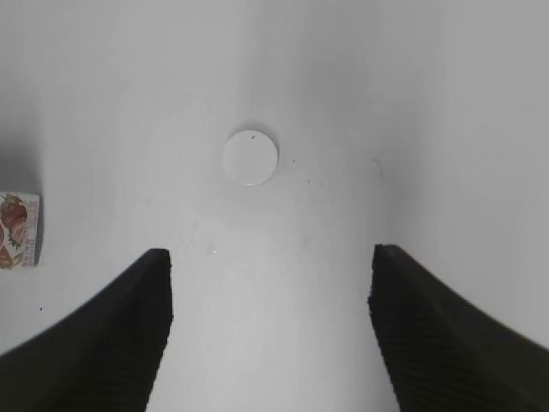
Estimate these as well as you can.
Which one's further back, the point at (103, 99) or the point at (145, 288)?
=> the point at (103, 99)
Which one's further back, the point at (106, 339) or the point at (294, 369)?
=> the point at (294, 369)
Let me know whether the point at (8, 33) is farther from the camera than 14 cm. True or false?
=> true
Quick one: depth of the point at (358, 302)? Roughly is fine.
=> 30 cm
